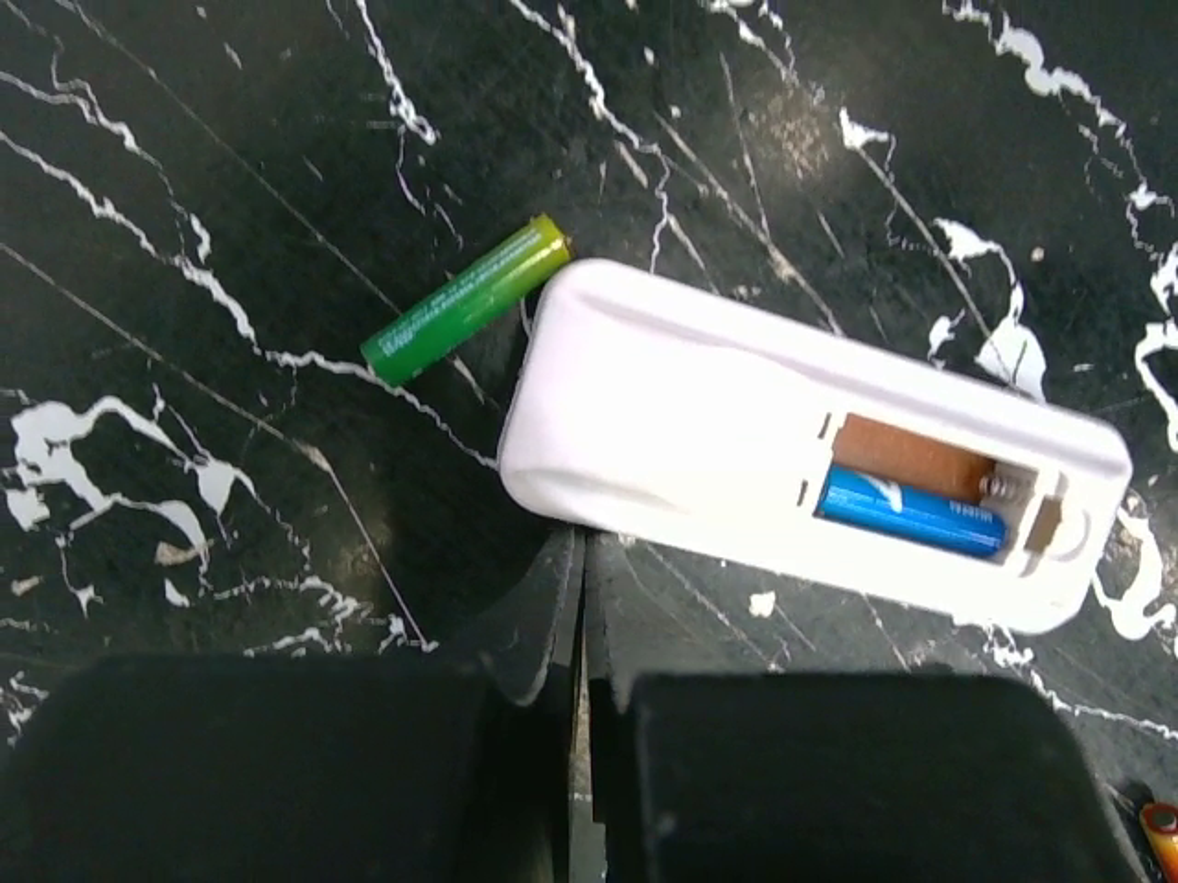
[request] Suppose the robot is aiming for the green battery seen at 534,252 but is positioned above the blue battery seen at 866,501 by mistake. To fix this, should it move left or right?
[reply] left
[request] Working rightmost-first in the camera view, which should be grasped before the other, the green battery seen at 534,252 or the blue battery seen at 866,501?
[reply] the blue battery
[request] Were the photo printed and hung upside down on a wall, which of the blue battery seen at 866,501 or the green battery seen at 534,252 would be seen nearer the ceiling?
[reply] the blue battery
